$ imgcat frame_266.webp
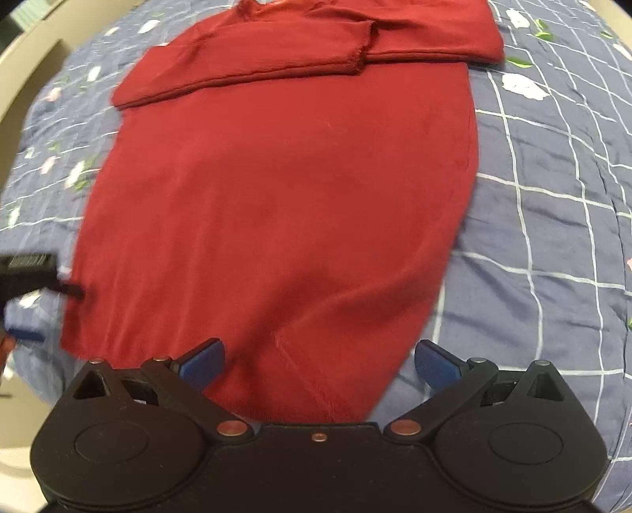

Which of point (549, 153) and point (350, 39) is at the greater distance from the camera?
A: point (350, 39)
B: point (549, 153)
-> A
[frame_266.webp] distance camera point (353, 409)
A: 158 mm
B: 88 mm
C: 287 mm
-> A
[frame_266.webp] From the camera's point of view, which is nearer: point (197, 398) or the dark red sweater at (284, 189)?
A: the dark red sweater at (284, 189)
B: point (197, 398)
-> B
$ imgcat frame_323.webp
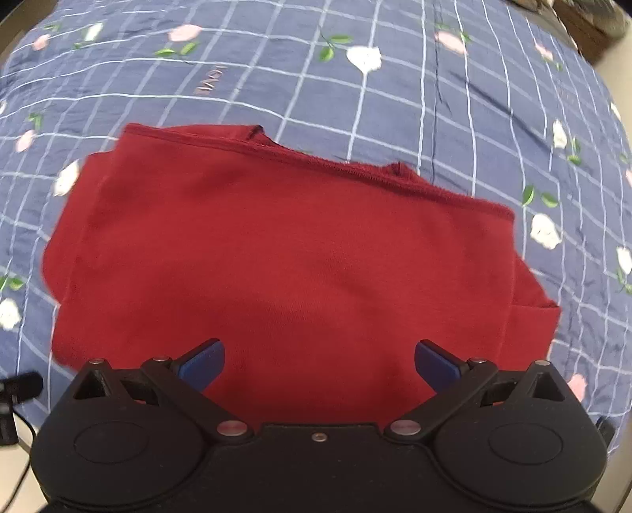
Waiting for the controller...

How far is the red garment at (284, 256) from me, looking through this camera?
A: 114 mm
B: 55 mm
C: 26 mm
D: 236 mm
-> D
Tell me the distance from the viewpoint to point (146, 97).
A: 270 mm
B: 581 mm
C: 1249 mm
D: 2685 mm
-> A
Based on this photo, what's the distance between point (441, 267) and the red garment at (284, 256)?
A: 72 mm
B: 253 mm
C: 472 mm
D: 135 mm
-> D
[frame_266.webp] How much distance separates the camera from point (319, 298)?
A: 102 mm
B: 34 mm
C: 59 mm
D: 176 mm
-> D
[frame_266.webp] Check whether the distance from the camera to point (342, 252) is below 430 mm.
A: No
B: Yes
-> B
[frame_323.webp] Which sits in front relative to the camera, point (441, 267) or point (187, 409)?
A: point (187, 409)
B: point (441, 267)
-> A
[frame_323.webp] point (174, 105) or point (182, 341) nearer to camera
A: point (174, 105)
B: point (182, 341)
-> B
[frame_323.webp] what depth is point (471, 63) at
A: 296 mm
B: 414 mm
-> A
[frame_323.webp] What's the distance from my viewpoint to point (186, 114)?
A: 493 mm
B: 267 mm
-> B
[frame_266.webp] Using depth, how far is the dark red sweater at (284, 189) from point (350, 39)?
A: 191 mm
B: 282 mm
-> A
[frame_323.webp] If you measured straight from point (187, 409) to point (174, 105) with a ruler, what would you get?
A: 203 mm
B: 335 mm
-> B
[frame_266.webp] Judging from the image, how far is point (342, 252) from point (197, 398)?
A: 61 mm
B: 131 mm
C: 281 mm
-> B
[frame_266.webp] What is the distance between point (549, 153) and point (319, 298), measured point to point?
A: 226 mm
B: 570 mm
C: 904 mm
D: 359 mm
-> A
